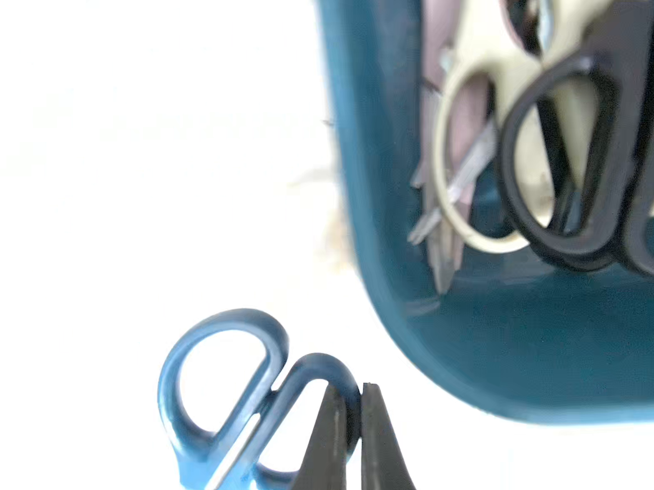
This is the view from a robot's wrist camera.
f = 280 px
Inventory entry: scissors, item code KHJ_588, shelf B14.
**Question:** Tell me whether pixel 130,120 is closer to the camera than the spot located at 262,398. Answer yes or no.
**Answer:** no

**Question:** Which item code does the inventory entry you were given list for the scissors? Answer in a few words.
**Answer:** Item code KHJ_588

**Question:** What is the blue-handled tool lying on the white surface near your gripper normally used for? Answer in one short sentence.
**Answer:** It is used for cutting things such as paper.

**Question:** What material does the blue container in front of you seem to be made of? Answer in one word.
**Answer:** Plastic

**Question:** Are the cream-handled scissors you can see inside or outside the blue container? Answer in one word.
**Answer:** Inside

